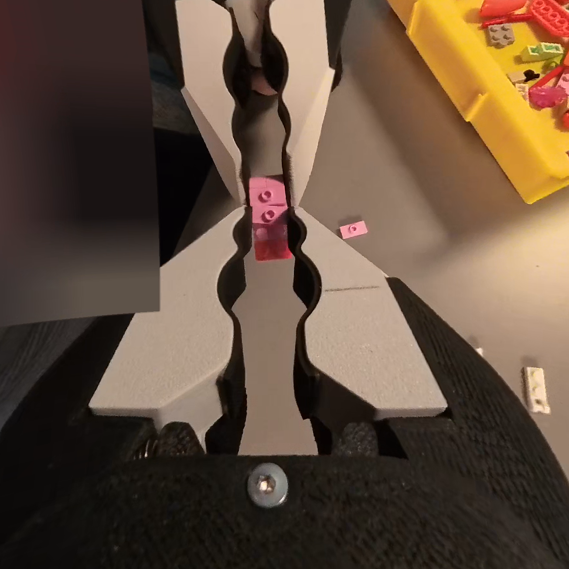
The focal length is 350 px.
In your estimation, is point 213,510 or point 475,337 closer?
point 213,510

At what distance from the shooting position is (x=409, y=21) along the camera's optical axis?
0.212 meters

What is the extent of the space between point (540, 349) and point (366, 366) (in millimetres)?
187

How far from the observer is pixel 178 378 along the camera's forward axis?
0.072 meters

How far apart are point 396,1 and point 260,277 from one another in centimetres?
21.0

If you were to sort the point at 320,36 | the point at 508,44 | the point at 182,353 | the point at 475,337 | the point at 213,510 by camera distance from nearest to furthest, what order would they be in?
the point at 213,510, the point at 182,353, the point at 320,36, the point at 475,337, the point at 508,44

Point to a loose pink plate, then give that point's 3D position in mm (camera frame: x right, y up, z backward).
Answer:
(353,227), at (44, 38, -223)

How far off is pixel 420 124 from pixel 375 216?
0.077 meters

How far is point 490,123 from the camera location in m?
0.194

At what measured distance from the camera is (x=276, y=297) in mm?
223

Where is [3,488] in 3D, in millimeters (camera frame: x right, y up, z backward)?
(-43, -30, -56)

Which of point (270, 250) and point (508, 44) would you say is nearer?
point (270, 250)

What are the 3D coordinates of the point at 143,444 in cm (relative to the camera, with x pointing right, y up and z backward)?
(-2.4, -2.7, -6.3)

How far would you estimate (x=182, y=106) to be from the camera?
1.012m

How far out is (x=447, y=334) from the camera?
0.271 ft

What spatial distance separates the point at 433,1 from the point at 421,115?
67mm

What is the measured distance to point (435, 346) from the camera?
8.0 centimetres

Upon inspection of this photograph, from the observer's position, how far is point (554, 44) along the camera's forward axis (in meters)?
0.235
